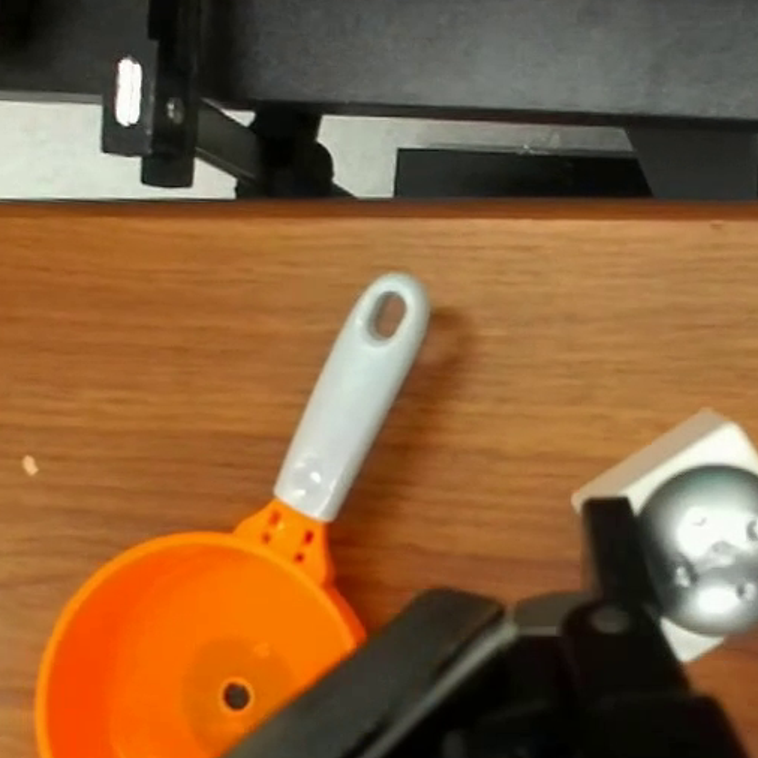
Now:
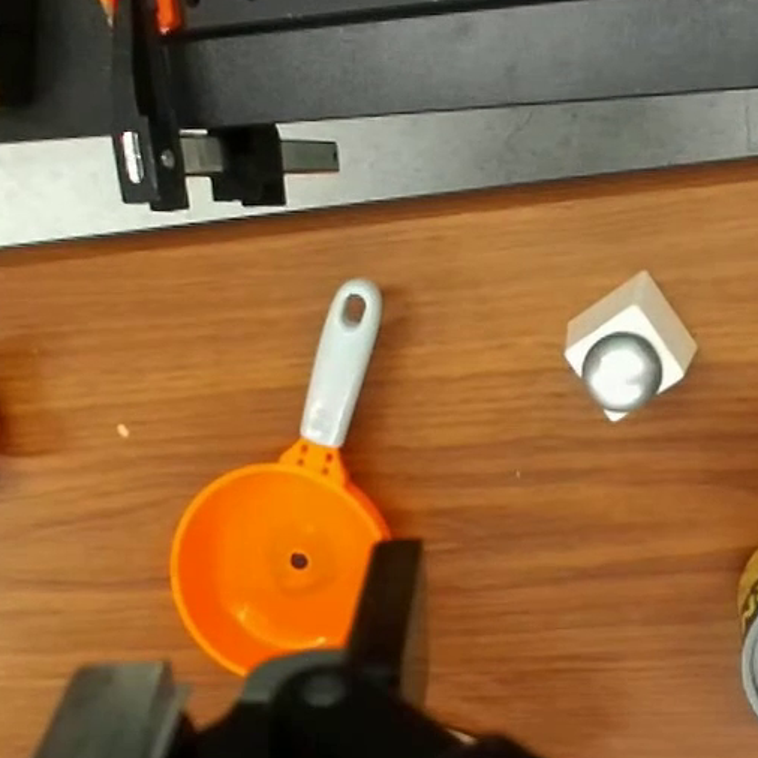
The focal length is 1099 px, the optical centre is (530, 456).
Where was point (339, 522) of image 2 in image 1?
[307, 643]
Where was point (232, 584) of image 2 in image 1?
[129, 717]
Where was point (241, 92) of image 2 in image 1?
[292, 60]
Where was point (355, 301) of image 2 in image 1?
[391, 304]
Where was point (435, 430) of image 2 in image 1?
[470, 529]
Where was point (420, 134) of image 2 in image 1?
hidden
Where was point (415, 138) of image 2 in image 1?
hidden
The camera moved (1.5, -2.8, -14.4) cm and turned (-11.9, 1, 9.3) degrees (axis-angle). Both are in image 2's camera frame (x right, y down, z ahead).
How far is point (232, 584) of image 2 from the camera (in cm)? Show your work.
Same point in image 1: (129, 717)
Lens distortion: small
Corrected for the turn = (129, 717) rotated by (11.9, -1, -9.3) degrees = (149, 547)
Parallax in x = 149 − 232 = -83 px
Pixels from centre = 149 − 530 = -381 px
Depth = (focal length × move right − pixels from centre × move ahead) / parallax = (1099 × 1.5 − (-381) × (-14.4)) / (-83) = (1648.5 − 5486.4) / (-83) = -3837.9 / (-83) = 46.2 cm
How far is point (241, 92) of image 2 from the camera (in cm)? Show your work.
Same point in image 1: (292, 60)
Lens distortion: small
Corrected for the turn = (292, 60) rotated by (11.9, -1, -9.3) degrees = (159, -172)
Parallax in y = -172 − 92 = -264 px
Pixels from centre = -172 − 456 = -628 px
Depth = (focal length × move down − pixels from centre × move ahead) / parallax = (1099 × (-2.8) − (-628) × (-14.4)) / (-264) = (-3077.2 − 9043.2) / (-264) = -12120.4 / (-264) = 45.9 cm
